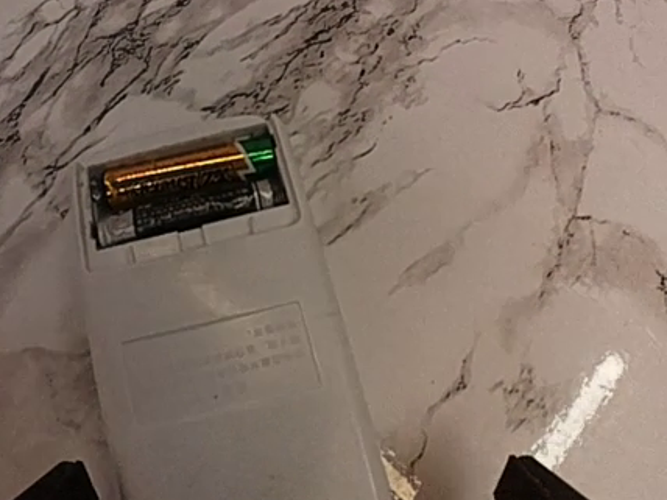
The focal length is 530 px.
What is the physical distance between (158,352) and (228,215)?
0.111 feet

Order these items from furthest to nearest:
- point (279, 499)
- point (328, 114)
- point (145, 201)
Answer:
point (328, 114)
point (145, 201)
point (279, 499)

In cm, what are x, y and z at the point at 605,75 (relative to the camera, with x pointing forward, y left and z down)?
(15.6, -9.3, -5.7)

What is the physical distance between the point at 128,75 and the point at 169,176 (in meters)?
0.05

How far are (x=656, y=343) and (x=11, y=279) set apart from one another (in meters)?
0.18

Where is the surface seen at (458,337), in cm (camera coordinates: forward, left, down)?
(12.5, -3.1, 2.1)

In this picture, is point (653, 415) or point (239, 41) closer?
point (653, 415)

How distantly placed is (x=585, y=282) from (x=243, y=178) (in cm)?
9.3

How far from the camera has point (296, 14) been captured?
152 millimetres

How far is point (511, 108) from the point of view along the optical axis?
0.483 feet

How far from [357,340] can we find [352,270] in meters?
0.02

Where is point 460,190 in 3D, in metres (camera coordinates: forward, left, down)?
(0.137, -0.034, -0.015)

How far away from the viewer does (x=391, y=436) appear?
11.6 centimetres

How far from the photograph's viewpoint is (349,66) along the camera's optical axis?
0.482 ft

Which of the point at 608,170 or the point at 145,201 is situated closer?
the point at 145,201

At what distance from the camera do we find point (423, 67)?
149 millimetres

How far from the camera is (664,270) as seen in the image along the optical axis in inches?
5.32

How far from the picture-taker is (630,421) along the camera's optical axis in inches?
4.76

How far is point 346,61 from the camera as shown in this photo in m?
0.15

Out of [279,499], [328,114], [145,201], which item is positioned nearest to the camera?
[279,499]

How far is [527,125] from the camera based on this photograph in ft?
0.48

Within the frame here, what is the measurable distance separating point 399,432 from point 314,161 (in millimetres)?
71

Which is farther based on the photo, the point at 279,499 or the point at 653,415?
the point at 653,415
